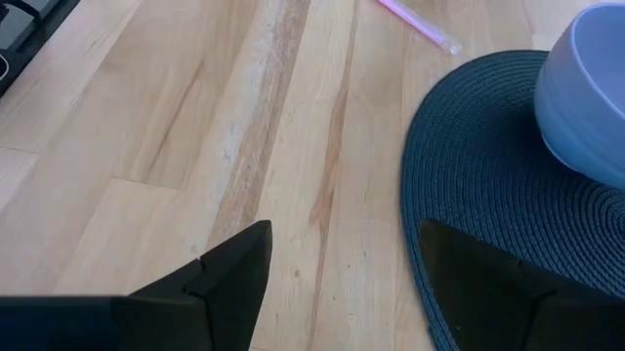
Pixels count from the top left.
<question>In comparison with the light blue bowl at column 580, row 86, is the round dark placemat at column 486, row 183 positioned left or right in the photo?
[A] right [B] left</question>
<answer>[B]</answer>
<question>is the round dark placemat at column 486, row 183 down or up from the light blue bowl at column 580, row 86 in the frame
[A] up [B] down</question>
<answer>[B]</answer>
